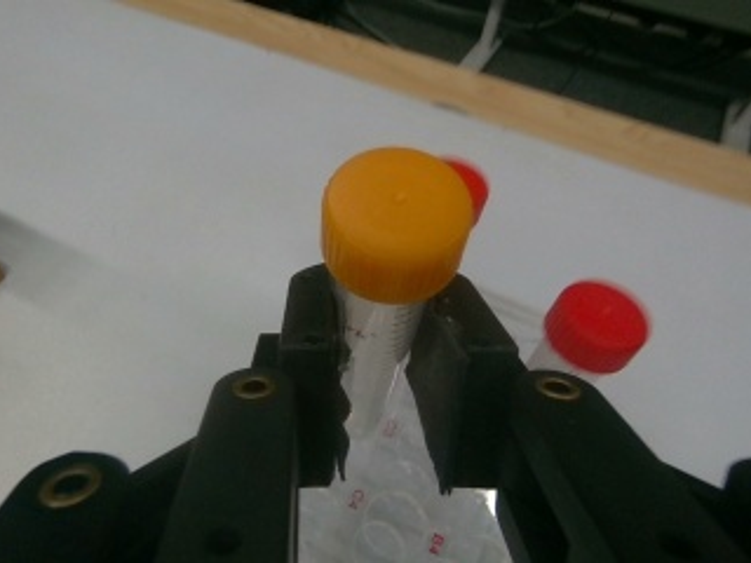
**Question:** In the OpenGL convention, where the camera looks down the negative z axis, which object has a z value nearer to zero, the red cap at (594, 322) or the orange cap at (397, 200)?
**Answer:** the orange cap

**Question:** With y measured upward from the image's bottom edge, is the y of the red cap at (594, 322) less than the y of the orange cap at (397, 200)?
**Answer:** yes

**Question:** If this photo were rotated 180 degrees, which side of the red cap at (594, 322) would the orange cap at (397, 200) be on: left or right?
**Answer:** right

**Question:** Suppose the red cap at (594, 322) gets flicked horizontally so it crosses the whole picture before leaving. Does it go left or right?
**Answer:** left

**Question:** Compared with the red cap at (594, 322), does the orange cap at (397, 200) need the focus ring turned more toward minimum focus?
**Answer:** yes

